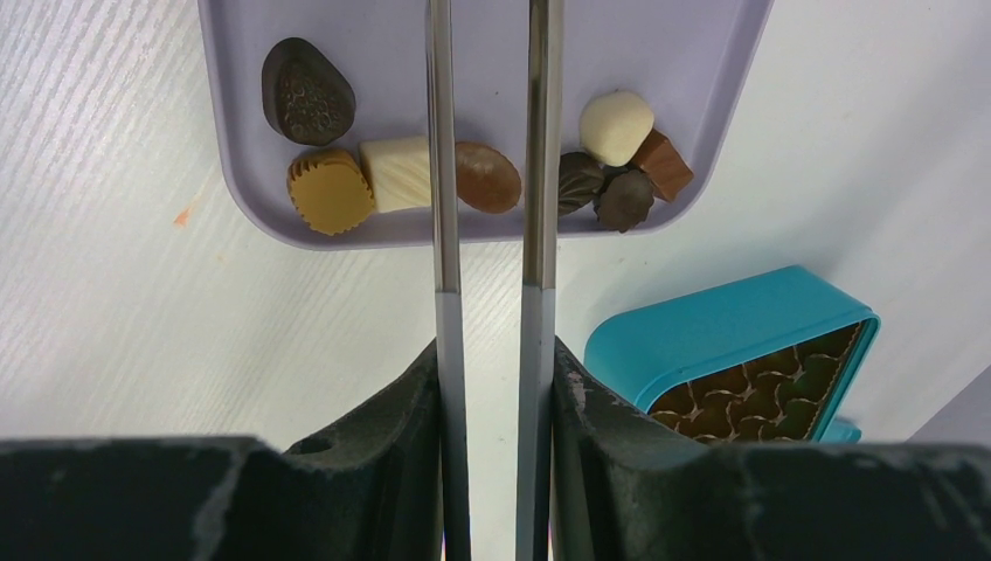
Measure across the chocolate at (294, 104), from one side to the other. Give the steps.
True size: about 2.9 cm
Edge pixels: (272, 127), (333, 66)
Size in pixels = sqrt((333 - 272)^2 + (127 - 66)^2) = 86 px
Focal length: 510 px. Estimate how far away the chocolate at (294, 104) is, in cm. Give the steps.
Depth = focal length * true size / size in pixels = 510 * 2.9 / 86 = 17.2 cm
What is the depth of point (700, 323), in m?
0.300
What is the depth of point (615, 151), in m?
0.221
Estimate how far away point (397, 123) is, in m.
0.195
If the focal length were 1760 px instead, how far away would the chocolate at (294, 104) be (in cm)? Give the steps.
Depth = focal length * true size / size in pixels = 1760 * 2.9 / 86 = 59.3 cm
